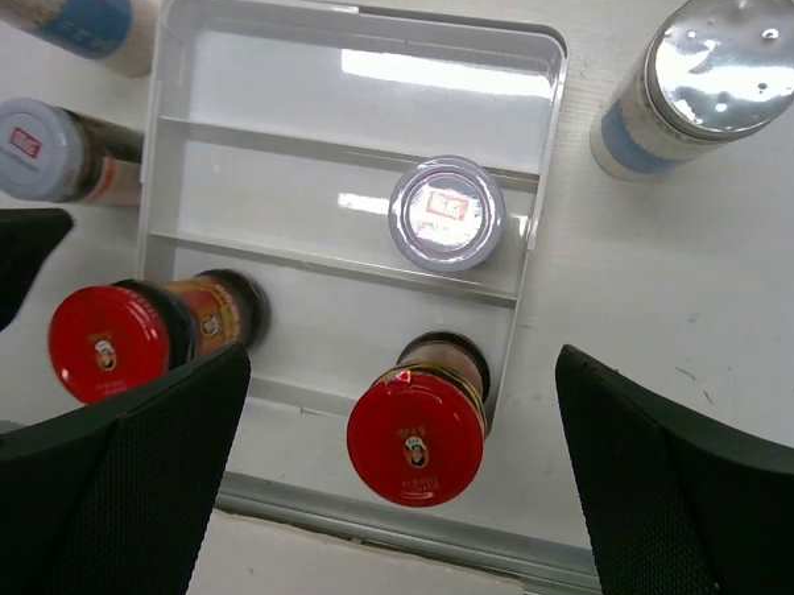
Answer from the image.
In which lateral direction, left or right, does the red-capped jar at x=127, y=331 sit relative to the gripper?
left
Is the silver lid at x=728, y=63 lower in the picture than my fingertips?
no
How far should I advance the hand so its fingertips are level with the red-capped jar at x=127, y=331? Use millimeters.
70 millimeters
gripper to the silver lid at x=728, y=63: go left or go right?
right
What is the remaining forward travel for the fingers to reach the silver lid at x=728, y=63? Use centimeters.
11.4 centimeters
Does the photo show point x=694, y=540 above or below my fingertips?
below
